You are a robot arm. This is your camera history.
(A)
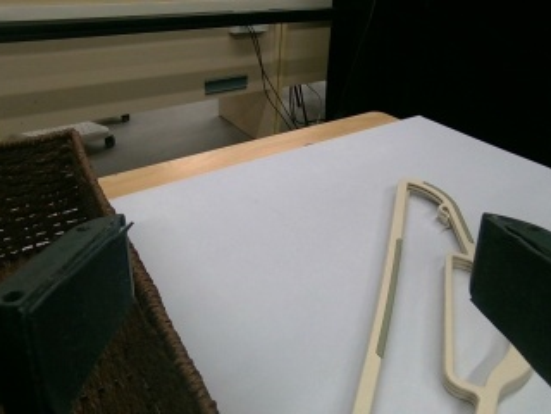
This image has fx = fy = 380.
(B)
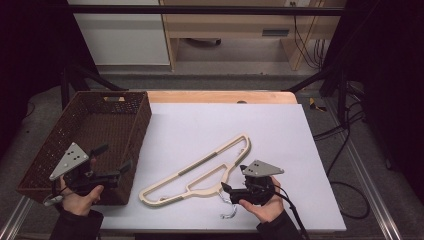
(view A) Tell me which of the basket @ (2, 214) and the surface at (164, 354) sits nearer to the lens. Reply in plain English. The surface at (164, 354), it seems.
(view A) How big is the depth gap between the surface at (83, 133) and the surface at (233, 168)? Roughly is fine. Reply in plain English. Roughly 48 inches.
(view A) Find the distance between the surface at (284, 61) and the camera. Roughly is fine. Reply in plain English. I'd estimate 68 inches.
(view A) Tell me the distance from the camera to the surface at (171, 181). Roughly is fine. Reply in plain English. Looks like 21 inches.
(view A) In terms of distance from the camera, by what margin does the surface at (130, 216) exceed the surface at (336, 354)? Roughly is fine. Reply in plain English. The surface at (130, 216) is farther by 5 inches.
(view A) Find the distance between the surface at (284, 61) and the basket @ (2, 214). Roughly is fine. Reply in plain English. Roughly 62 inches in a straight line.
